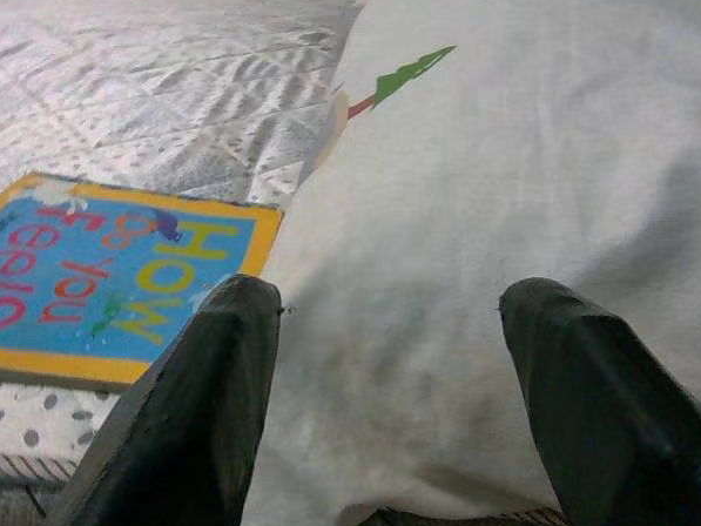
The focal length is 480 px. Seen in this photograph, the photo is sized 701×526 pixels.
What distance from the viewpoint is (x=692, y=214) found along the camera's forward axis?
0.415 ft

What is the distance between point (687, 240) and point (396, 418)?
0.097 m

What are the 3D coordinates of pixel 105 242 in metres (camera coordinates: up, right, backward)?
(0.013, -0.157, -0.308)

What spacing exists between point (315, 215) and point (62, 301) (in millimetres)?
172

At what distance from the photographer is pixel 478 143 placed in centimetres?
16.2

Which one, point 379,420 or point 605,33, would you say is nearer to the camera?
point 379,420

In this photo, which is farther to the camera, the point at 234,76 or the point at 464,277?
the point at 234,76

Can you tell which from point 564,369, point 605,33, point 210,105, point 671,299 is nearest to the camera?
point 564,369

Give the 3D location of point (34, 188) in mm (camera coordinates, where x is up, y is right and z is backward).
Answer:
(53, -226, -346)

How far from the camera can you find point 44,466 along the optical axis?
0.644 ft

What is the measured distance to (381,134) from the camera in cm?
19.5

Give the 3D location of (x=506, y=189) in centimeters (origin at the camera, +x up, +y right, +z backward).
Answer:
(2.3, 4.9, -14.9)

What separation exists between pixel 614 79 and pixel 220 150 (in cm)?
34.2

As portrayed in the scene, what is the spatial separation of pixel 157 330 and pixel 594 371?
23.0 centimetres

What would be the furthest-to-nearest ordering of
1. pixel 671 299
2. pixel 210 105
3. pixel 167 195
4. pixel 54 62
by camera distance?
pixel 54 62 > pixel 210 105 > pixel 167 195 > pixel 671 299

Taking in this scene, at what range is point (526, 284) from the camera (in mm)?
103

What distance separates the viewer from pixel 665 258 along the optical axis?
12.7cm

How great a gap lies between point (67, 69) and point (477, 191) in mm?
589

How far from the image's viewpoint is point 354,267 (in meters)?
0.155

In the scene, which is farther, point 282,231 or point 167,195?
point 167,195

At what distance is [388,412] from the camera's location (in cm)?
15.3

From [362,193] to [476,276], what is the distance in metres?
0.052

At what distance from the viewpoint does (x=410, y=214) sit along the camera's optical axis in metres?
0.155
